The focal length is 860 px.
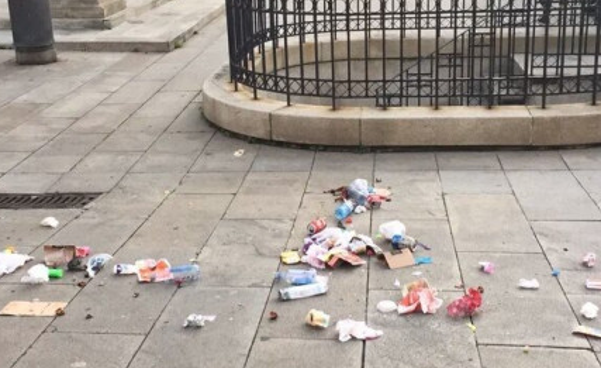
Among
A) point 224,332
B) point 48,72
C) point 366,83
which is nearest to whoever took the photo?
point 224,332

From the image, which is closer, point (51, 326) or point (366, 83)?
point (51, 326)

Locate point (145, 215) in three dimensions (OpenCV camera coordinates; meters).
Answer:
(-1.07, 0.21, 5.92)

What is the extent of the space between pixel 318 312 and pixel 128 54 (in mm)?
8407

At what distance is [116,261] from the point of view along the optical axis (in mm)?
5159

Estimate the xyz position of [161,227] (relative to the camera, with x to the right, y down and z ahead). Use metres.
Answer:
(-0.92, 0.29, 5.66)

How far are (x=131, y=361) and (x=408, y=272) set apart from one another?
1663 mm

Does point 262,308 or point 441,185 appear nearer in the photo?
point 262,308

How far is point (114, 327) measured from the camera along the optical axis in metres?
4.36

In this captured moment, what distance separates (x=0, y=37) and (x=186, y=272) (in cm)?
925

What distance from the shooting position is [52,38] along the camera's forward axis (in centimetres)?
1141

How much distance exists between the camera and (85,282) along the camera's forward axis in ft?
16.1

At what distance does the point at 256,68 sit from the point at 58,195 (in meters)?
3.22

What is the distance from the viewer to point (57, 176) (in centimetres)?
680

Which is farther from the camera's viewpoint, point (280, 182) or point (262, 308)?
point (280, 182)

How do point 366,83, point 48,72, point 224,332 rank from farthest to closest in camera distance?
1. point 48,72
2. point 366,83
3. point 224,332

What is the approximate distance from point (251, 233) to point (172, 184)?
125 centimetres

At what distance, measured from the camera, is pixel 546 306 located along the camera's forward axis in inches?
174

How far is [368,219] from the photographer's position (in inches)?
224

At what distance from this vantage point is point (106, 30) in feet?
43.2

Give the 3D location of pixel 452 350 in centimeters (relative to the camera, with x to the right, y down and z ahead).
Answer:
(71, 78, 405)

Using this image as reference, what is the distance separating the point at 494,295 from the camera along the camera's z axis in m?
4.55

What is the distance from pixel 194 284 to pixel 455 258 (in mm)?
1515
